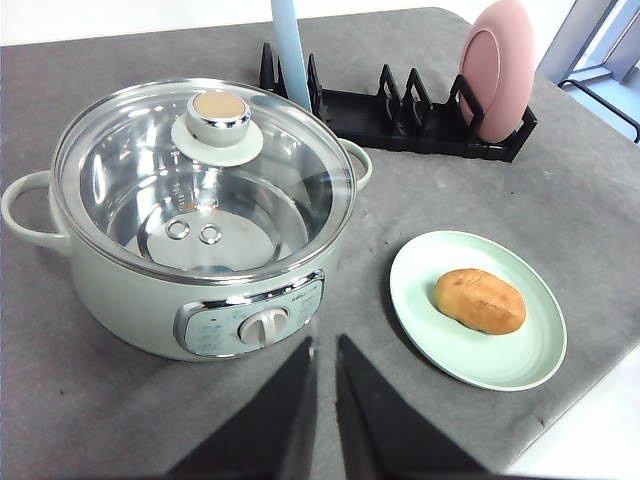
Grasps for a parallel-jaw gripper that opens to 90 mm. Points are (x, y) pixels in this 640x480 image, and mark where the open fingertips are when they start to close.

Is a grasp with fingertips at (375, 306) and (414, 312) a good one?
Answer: Yes

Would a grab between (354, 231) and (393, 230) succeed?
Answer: No

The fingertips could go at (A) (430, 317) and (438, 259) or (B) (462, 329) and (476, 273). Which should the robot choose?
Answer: B

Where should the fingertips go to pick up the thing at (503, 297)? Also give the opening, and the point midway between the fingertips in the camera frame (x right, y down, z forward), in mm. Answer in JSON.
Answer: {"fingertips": [[453, 268], [465, 332]], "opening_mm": 86, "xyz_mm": [140, 66, 503]}

